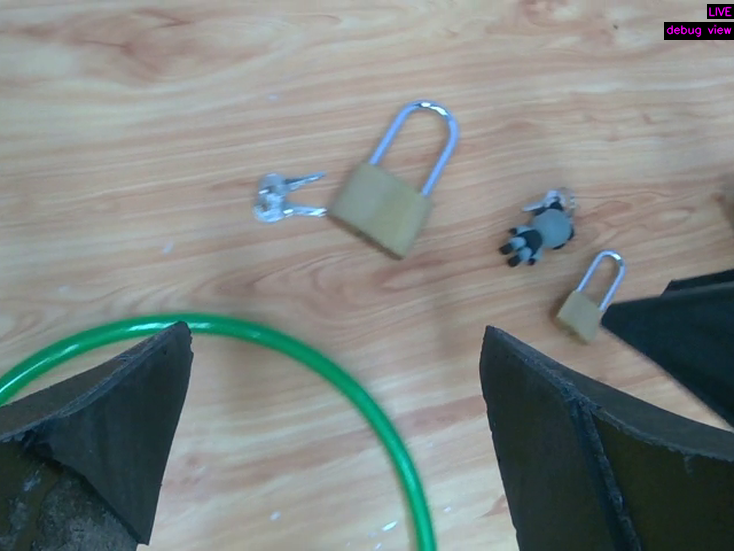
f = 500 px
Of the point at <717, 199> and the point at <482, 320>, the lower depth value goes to the point at <482, 320>.
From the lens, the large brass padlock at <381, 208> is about 32.3 cm away.
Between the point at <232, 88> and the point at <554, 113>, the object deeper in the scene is the point at <554, 113>.
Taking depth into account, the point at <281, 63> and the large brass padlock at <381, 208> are 12.7 cm apart.
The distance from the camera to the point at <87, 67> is 31.5 cm.
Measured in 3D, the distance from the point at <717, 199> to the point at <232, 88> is 38.1 cm.
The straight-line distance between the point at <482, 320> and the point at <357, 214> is 11.2 cm.
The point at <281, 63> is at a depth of 34.5 cm.
